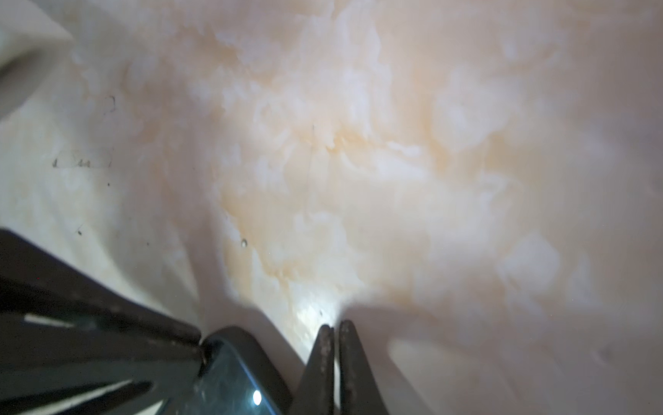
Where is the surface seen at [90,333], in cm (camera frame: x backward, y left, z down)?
(-8.4, 7.5, 3.7)

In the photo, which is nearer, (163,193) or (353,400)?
(353,400)

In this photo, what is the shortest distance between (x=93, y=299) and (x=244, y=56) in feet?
0.375

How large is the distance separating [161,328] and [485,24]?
0.528 ft

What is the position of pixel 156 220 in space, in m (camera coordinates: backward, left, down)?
(-0.143, 0.096, 0.006)

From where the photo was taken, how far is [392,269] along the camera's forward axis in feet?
0.314

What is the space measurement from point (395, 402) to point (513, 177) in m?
0.082

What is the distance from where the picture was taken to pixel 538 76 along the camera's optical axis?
81 mm

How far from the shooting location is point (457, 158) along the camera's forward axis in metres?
0.089

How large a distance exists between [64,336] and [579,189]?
15.8 cm

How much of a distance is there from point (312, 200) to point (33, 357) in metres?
0.088

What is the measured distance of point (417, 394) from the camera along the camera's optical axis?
9.1 cm

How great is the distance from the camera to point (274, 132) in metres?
0.118

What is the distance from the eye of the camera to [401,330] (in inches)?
3.68

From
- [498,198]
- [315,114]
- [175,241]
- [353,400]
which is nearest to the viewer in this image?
[353,400]

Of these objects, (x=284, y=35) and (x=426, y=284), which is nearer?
(x=426, y=284)

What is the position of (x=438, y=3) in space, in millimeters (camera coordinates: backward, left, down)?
(-93, -41, -73)

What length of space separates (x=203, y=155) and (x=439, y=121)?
114 mm

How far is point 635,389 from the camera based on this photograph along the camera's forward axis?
0.233 feet

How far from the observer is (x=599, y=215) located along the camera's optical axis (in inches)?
2.94

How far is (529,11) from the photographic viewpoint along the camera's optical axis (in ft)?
0.270

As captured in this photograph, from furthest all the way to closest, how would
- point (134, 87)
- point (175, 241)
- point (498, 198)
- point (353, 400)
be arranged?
point (134, 87) > point (175, 241) > point (498, 198) > point (353, 400)
